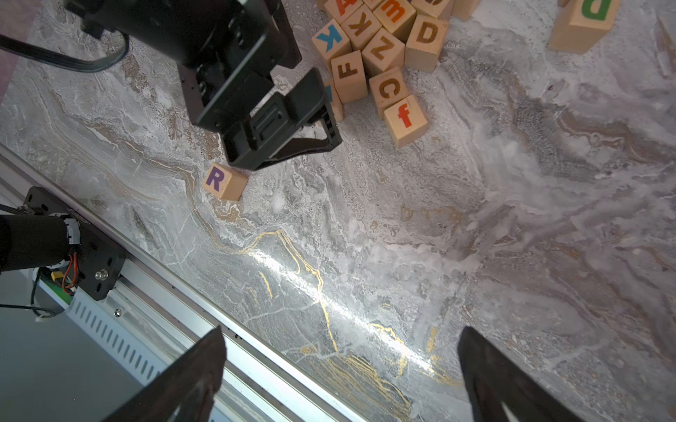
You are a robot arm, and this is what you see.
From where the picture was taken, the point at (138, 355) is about 30 cm away.
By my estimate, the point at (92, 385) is 31 cm from the camera.
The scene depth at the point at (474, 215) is 23 cm.
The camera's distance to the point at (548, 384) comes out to 20 cm.
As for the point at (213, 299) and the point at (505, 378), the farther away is the point at (213, 299).
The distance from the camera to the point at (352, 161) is 25 cm.
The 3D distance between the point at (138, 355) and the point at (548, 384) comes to 44 cm.
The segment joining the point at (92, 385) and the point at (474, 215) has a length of 51 cm.
